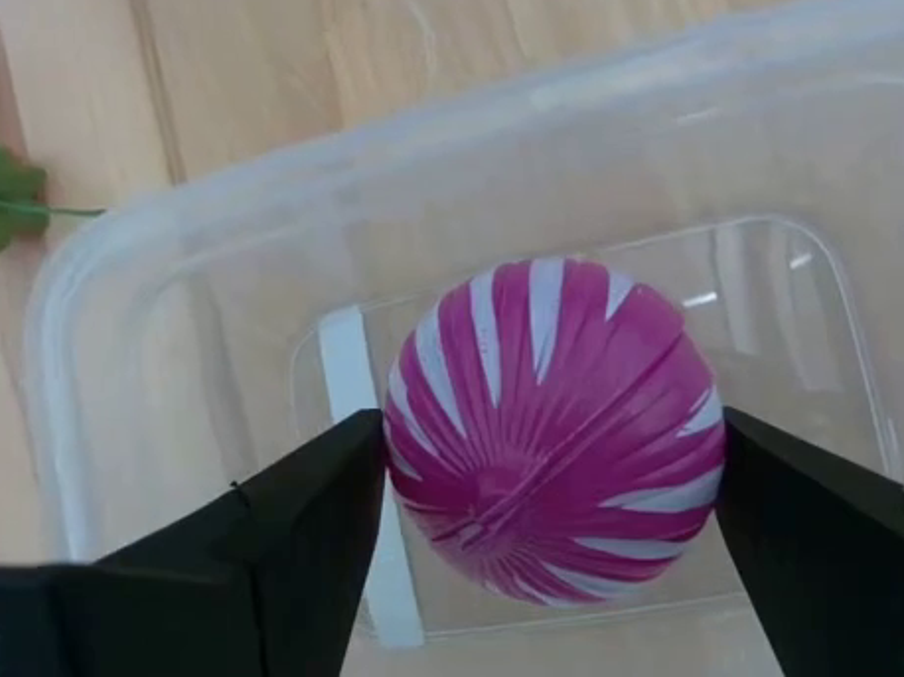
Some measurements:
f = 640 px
**What is the vertical displacement of the striped magenta fruit seen at [555, 429] from the gripper axis in the tool frame? (in centimeters)**
1.2 cm up

**Range to the striped magenta fruit seen at [555, 429]? (in centimeters)**
8.7 cm

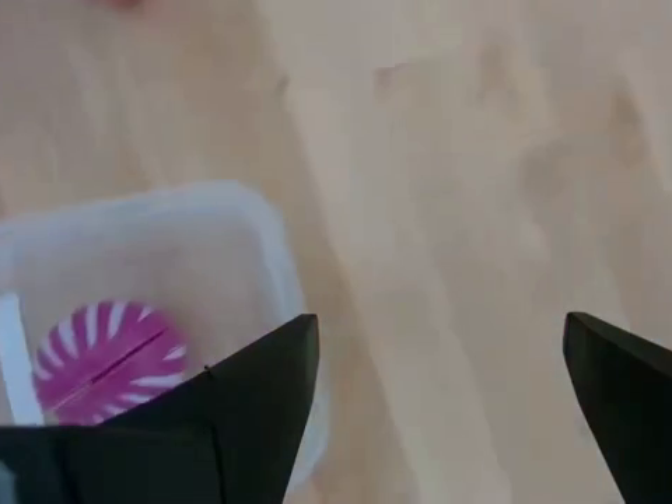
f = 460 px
**What is the vertical displacement of the striped magenta fruit seen at [109, 357] from the gripper axis in the tool frame? (in centimeters)**
4.7 cm down

**Range to the striped magenta fruit seen at [109, 357]? (in centimeters)**
18.1 cm

